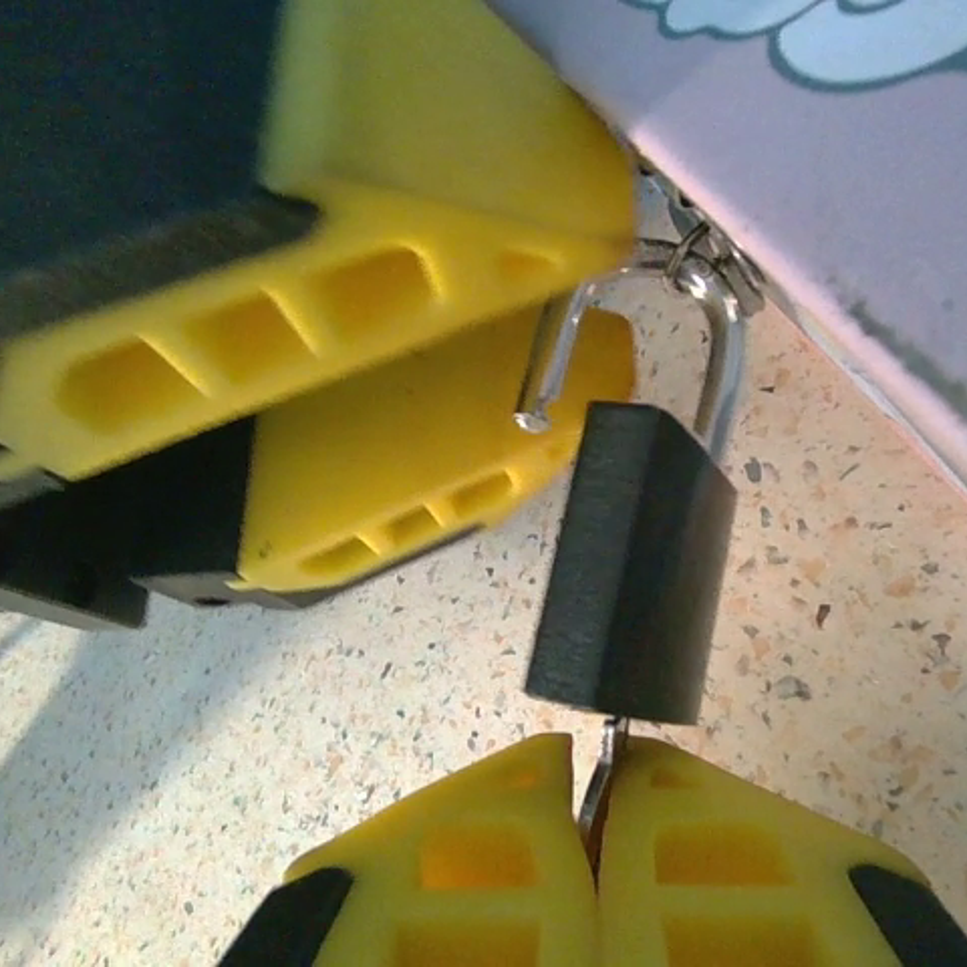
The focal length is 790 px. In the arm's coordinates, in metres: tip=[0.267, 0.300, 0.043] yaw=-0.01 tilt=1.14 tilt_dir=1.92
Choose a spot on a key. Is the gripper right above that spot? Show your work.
Key: pixel (603, 776)
Going straight down, the gripper lands at: (735, 821)
Error right in the picture: about 0.009 m (measured parallel to the ground, though from here the point appears left of the landing spot)
Error up in the picture: about -0.002 m
Picture right, in the arm's axes = (cos(yaw), sin(yaw)) = (cos(-0.01), sin(-0.01)) = (1.000, -0.010)
Picture up, in the arm's axes = (-sin(yaw), cos(yaw)) = (0.010, 1.000)
Move = error right * picture right + error up * picture up = 0.009 * (1.000, -0.010) + (-0.002) * (0.010, 1.000) = (0.009, -0.002) m
Goal = tip + move = (0.267, 0.300) + (0.009, -0.002) = (0.276, 0.298) m
Distance to move = sqrt(0.009^2 + (-0.002)^2) = 0.009 m
Lined up (within 0.02 m)? 0.009 < 0.02, so yes
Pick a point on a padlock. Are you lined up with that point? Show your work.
Padlock: pixel (635, 567)
Going straight down, the gripper lands at: (735, 821)
Error right in the picture: about 0.022 m (measured parallel to the ground, though from here the point appears left of the landing spot)
Error up in the picture: about 0.013 m
Picture right, in the arm's axes = (cos(yaw), sin(yaw)) = (cos(-0.01), sin(-0.01)) = (1.000, -0.010)
Picture up, in the arm's axes = (-sin(yaw), cos(yaw)) = (0.010, 1.000)
Move = error right * picture right + error up * picture up = 0.022 * (1.000, -0.010) + 0.013 * (0.010, 1.000) = (0.022, 0.013) m
Goal = tip + move = (0.267, 0.300) + (0.022, 0.013) = (0.289, 0.313) m
Distance to move = sqrt(0.022^2 + 0.013^2) = 0.026 m
Lined up (within 0.02 m)? 0.026 >= 0.02, so no
